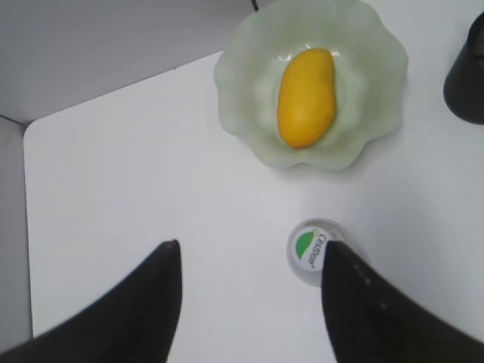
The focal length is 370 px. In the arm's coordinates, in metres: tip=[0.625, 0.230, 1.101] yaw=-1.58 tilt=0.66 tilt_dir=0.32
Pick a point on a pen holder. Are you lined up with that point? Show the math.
Pen holder: pixel (469, 76)
Going straight down, the gripper lands at: (298, 264)
Error right in the image ≈ 0.155 m
Error up in the image ≈ 0.173 m
Image right, in the arm's axes = (cos(yaw), sin(yaw)) = (cos(-1.58), sin(-1.58)) = (-0.009, -1.000)
Image up, in the arm's axes = (-sin(yaw), cos(yaw)) = (1.000, -0.009)
Move = error right * image right + error up * image up = 0.155 * (-0.009, -1.000) + 0.173 * (1.000, -0.009) = (0.172, -0.157) m
Goal = tip + move = (0.625, 0.230) + (0.172, -0.157) = (0.797, 0.073) m
Length of the move = sqrt(0.172^2 + (-0.157)^2) = 0.233 m
Lined up (within 0.02 m)? 0.233 >= 0.02, so no
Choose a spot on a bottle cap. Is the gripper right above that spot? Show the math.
Bottle cap: pixel (311, 250)
Going straight down, the gripper lands at: (298, 264)
Error right in the image ≈ 0.010 m
Error up in the image ≈ 0.010 m
Image right, in the arm's axes = (cos(yaw), sin(yaw)) = (cos(-1.58), sin(-1.58)) = (-0.009, -1.000)
Image up, in the arm's axes = (-sin(yaw), cos(yaw)) = (1.000, -0.009)
Move = error right * image right + error up * image up = 0.010 * (-0.009, -1.000) + 0.010 * (1.000, -0.009) = (0.010, -0.010) m
Goal = tip + move = (0.625, 0.230) + (0.010, -0.010) = (0.635, 0.220) m
Length of the move = sqrt(0.010^2 + (-0.010)^2) = 0.014 m
Lined up (within 0.02 m)? 0.014 < 0.02, so yes
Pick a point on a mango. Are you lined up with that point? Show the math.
Mango: pixel (306, 94)
Going straight down, the gripper lands at: (298, 264)
Error right in the image ≈ 0.002 m
Error up in the image ≈ 0.184 m
Image right, in the arm's axes = (cos(yaw), sin(yaw)) = (cos(-1.58), sin(-1.58)) = (-0.009, -1.000)
Image up, in the arm's axes = (-sin(yaw), cos(yaw)) = (1.000, -0.009)
Move = error right * image right + error up * image up = 0.002 * (-0.009, -1.000) + 0.184 * (1.000, -0.009) = (0.184, -0.004) m
Goal = tip + move = (0.625, 0.230) + (0.184, -0.004) = (0.809, 0.226) m
Length of the move = sqrt(0.184^2 + (-0.004)^2) = 0.184 m
Lined up (within 0.02 m)? 0.184 >= 0.02, so no
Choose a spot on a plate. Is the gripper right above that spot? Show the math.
Plate: pixel (242, 84)
Going straight down, the gripper lands at: (298, 264)
Error right in the image ≈ -0.077 m
Error up in the image ≈ 0.215 m
Image right, in the arm's axes = (cos(yaw), sin(yaw)) = (cos(-1.58), sin(-1.58)) = (-0.009, -1.000)
Image up, in the arm's axes = (-sin(yaw), cos(yaw)) = (1.000, -0.009)
Move = error right * image right + error up * image up = -0.077 * (-0.009, -1.000) + 0.215 * (1.000, -0.009) = (0.216, 0.075) m
Goal = tip + move = (0.625, 0.230) + (0.216, 0.075) = (0.841, 0.305) m
Length of the move = sqrt(0.216^2 + 0.075^2) = 0.229 m
Lined up (within 0.02 m)? 0.229 >= 0.02, so no
